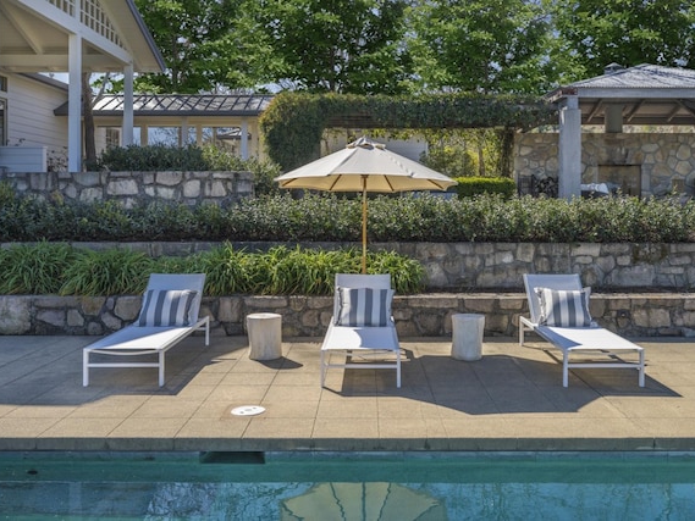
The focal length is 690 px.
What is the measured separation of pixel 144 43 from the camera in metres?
16.0

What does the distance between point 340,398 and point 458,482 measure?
169 centimetres

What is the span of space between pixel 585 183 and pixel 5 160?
14.3 metres

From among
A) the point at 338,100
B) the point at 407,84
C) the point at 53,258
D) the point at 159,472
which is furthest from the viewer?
the point at 407,84

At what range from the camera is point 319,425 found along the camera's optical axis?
17.4ft

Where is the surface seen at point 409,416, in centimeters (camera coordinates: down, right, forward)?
(126, 50, 555)

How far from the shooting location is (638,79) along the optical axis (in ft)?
48.9

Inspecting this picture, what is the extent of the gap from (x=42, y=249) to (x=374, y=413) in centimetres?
599

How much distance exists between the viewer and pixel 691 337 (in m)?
8.90

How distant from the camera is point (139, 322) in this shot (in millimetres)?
7619

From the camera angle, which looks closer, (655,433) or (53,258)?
(655,433)

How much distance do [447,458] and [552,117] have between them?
12616 mm

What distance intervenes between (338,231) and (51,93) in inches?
537

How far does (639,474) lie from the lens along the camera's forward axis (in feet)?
15.7

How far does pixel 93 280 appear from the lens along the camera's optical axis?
8940mm

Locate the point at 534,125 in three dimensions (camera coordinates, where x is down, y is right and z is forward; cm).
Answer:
(-322, 443, 1639)

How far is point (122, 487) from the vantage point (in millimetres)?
4572

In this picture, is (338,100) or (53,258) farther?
(338,100)

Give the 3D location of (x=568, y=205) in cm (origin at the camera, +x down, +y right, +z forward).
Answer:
(-82, 331, 1033)

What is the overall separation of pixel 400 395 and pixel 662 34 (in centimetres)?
2065

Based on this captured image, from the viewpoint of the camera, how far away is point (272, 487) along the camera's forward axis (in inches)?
182

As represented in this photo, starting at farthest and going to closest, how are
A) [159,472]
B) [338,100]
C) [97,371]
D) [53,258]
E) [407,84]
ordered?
1. [407,84]
2. [338,100]
3. [53,258]
4. [97,371]
5. [159,472]

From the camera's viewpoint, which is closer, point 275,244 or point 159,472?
point 159,472
